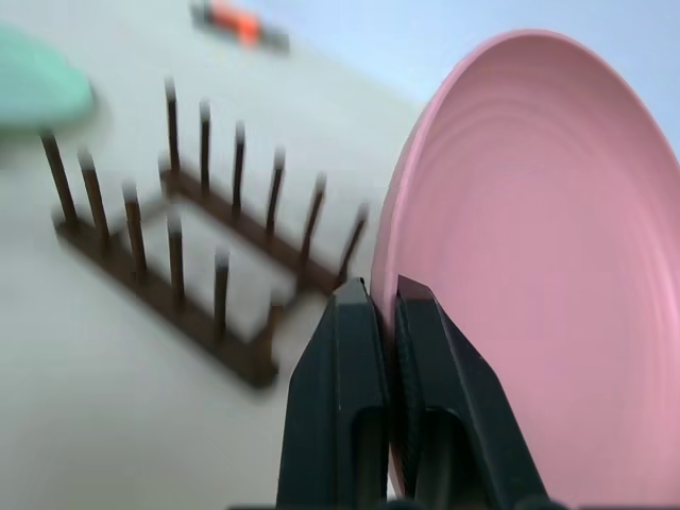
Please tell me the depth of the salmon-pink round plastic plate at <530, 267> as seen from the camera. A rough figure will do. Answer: In camera coordinates, the salmon-pink round plastic plate at <530, 267> has a depth of 16 cm.
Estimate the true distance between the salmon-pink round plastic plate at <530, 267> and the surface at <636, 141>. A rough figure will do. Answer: The salmon-pink round plastic plate at <530, 267> and the surface at <636, 141> are 9 cm apart.
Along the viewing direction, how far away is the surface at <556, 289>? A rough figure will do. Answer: The estimated depth of the surface at <556, 289> from the camera is 16 cm.
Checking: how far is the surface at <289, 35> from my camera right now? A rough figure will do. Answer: In this image, the depth of the surface at <289, 35> is roughly 65 cm.
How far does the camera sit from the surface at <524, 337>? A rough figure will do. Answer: Relative to the camera, the surface at <524, 337> sits at a depth of 15 cm.
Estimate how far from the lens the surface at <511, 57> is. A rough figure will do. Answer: The surface at <511, 57> sits 14 cm from the camera.
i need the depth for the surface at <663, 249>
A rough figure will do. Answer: In this image, the depth of the surface at <663, 249> is roughly 20 cm.
